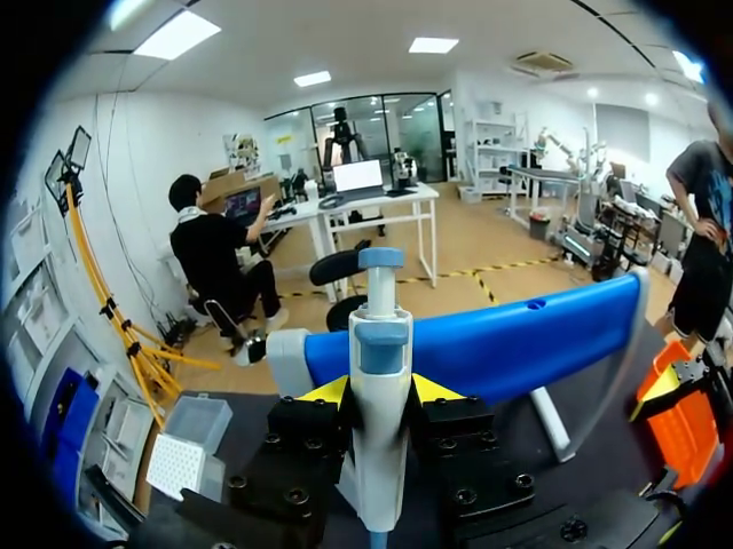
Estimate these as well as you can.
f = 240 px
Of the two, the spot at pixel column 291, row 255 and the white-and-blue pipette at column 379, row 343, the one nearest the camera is the white-and-blue pipette at column 379, row 343.
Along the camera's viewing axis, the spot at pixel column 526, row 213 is 3.1 metres out.
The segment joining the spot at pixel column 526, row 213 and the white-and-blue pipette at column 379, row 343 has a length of 3.9 metres.
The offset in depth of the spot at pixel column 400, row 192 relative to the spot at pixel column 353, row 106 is -2.6 metres.
